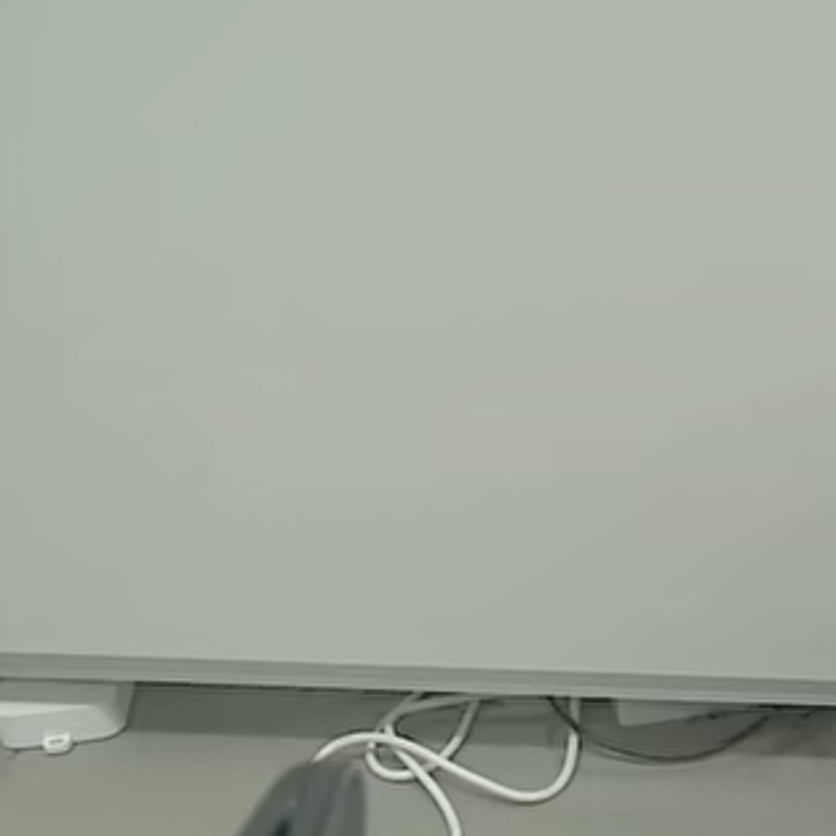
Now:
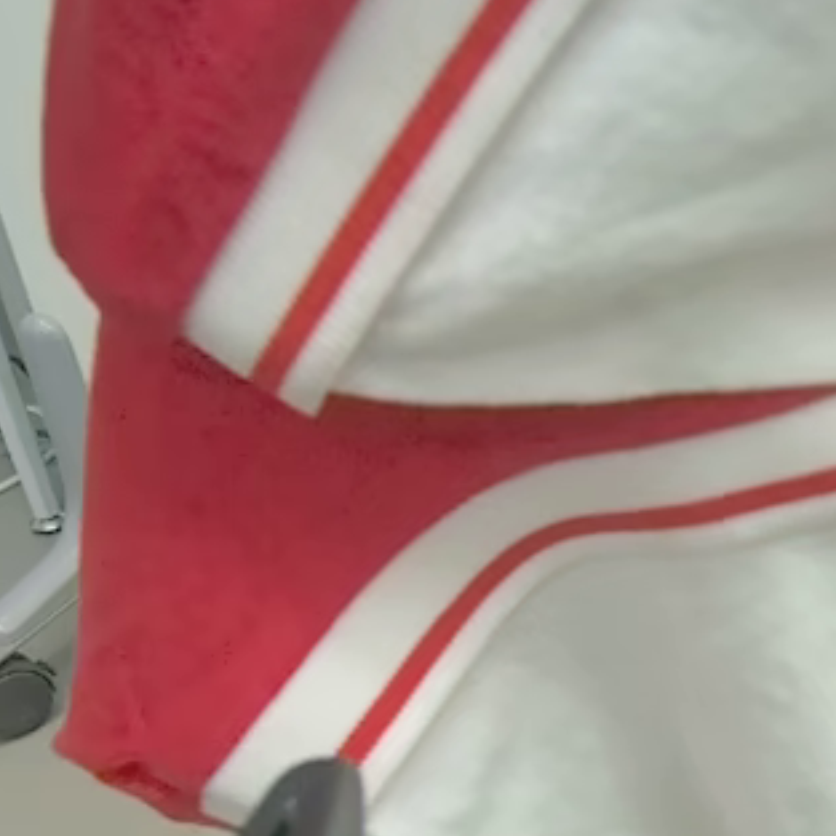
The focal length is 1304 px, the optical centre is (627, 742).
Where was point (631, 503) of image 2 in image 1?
moved
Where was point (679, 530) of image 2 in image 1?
moved
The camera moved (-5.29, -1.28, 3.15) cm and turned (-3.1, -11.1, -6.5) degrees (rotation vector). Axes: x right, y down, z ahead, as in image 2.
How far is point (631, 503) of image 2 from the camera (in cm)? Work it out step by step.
In image 1: it moved, so can't triangulate
Estimated depth ≈ 15.7 cm
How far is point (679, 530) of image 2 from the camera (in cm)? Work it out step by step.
In image 1: it moved, so can't triangulate
Estimated depth ≈ 15.7 cm
